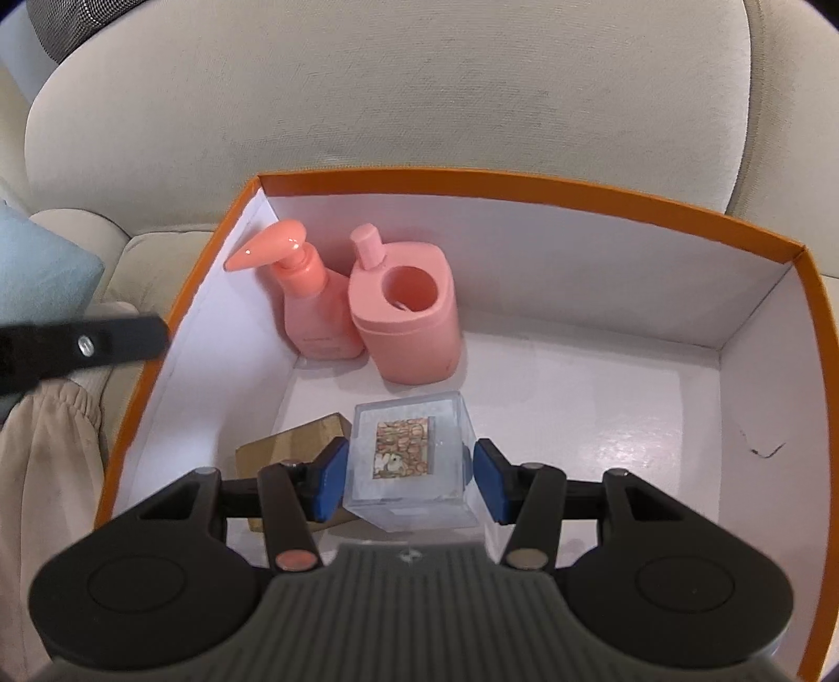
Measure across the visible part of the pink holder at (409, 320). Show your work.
True size ≈ 8.4 cm
Edge pixels: (394, 242), (414, 384)
Size in pixels = √((414 - 394)² + (384 - 242)²) = 143 px
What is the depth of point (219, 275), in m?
0.177
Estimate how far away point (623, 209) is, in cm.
15.8
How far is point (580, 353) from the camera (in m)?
0.237
